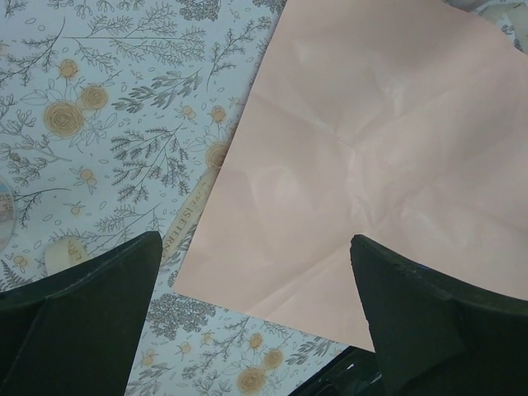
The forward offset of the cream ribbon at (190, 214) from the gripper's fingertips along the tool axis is 0.163 metres.
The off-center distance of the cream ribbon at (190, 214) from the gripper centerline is 0.084 metres to the left.
